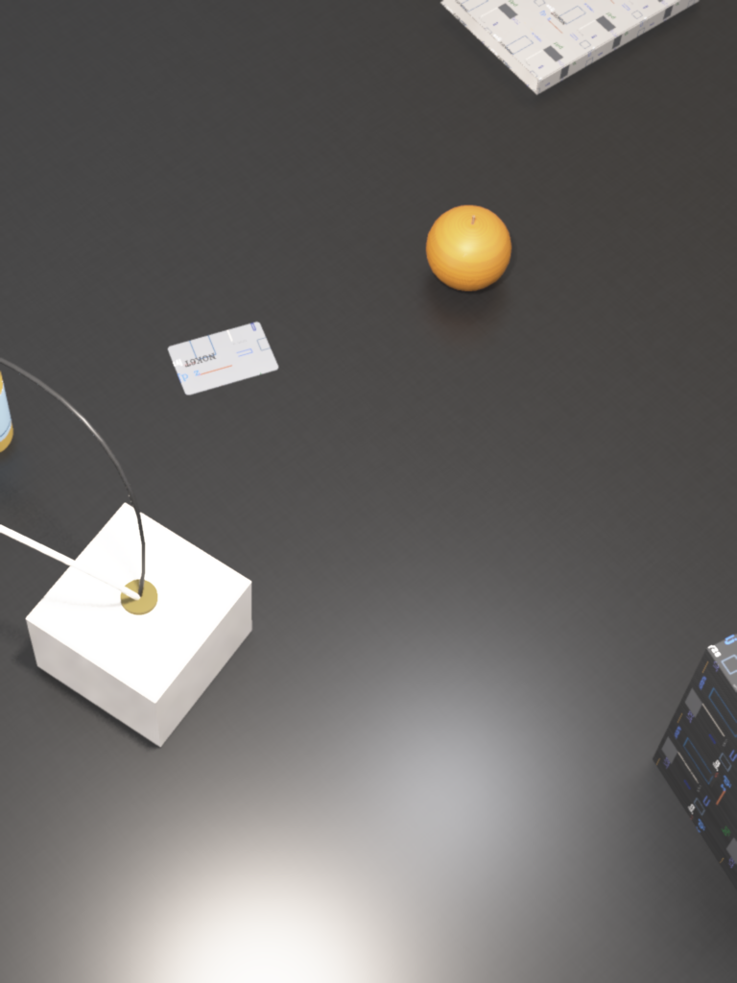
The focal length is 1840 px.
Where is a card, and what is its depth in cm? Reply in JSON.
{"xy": [223, 358], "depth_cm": 162.8}
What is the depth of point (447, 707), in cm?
147.2
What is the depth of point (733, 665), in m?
1.274
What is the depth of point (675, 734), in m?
1.395
